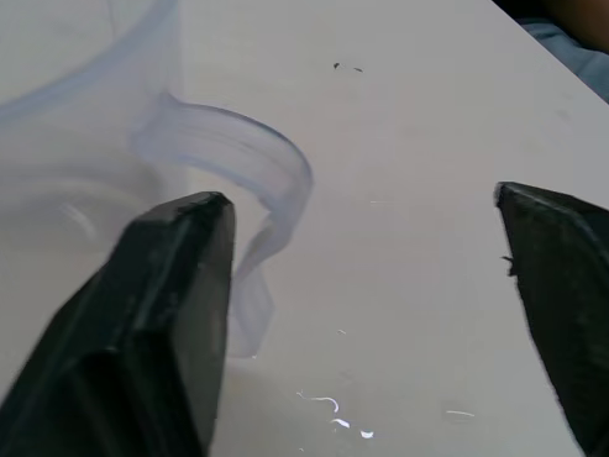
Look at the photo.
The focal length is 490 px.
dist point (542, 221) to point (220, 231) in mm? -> approx. 54 mm
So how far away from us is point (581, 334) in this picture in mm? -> approx. 67 mm
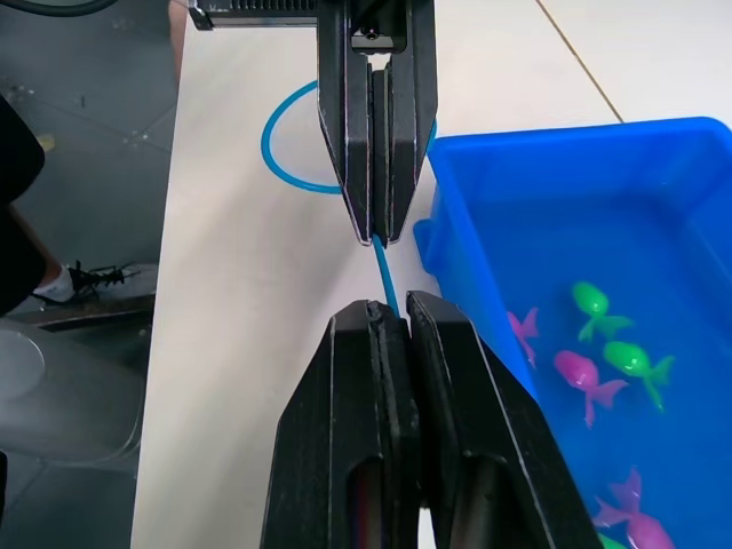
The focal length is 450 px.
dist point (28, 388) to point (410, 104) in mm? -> approx. 358 mm
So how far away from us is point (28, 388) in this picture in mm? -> approx. 328 mm
